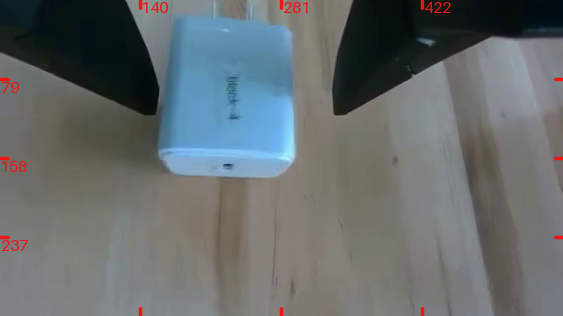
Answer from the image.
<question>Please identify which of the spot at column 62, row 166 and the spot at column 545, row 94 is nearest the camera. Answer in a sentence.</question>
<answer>Between the spot at column 62, row 166 and the spot at column 545, row 94, the one more in the foreground is the spot at column 62, row 166.</answer>
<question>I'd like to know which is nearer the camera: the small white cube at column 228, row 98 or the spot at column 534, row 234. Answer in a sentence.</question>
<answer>Of the spot at column 534, row 234 and the small white cube at column 228, row 98, the one nearer the lens is the small white cube at column 228, row 98.</answer>
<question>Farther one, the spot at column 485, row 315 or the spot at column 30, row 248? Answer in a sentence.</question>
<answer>Comparing how far the spot at column 485, row 315 and the spot at column 30, row 248 are from the camera, the farther is the spot at column 485, row 315.</answer>
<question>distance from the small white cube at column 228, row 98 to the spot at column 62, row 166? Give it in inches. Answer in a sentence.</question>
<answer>Measured point to point, the small white cube at column 228, row 98 and the spot at column 62, row 166 are 2.5 inches apart.</answer>
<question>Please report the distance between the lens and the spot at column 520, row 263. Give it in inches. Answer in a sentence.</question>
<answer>Seen from the camera, the spot at column 520, row 263 lies at a depth of 5.0 inches.</answer>
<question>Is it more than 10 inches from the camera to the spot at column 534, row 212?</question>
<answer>No</answer>
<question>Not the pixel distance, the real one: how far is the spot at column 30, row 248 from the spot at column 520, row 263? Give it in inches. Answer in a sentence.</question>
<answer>The real-world distance between the spot at column 30, row 248 and the spot at column 520, row 263 is approximately 6.8 inches.</answer>
